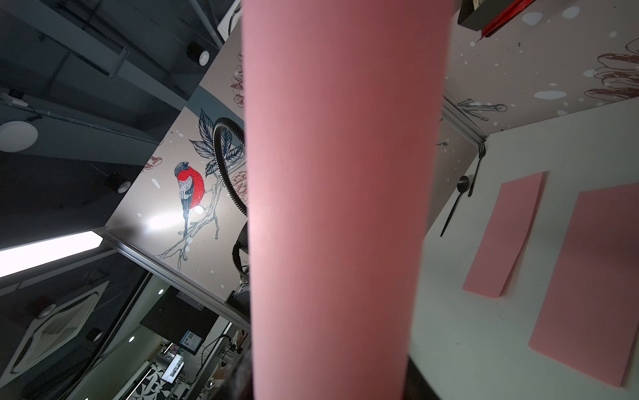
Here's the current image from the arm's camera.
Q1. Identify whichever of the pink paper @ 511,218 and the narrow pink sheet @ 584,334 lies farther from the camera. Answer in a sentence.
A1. The farther one is the pink paper.

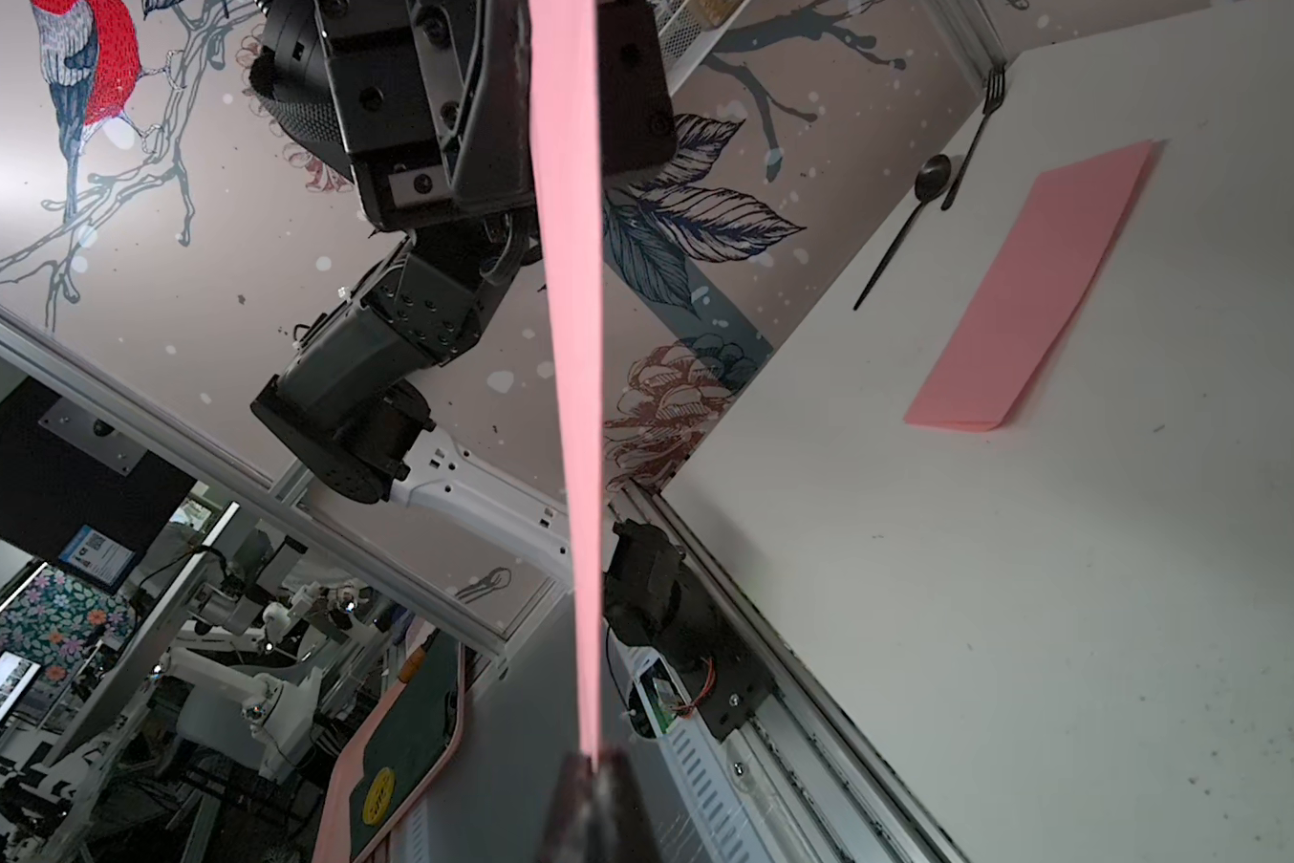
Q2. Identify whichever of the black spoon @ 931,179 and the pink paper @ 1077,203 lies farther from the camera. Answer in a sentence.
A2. The farther one is the black spoon.

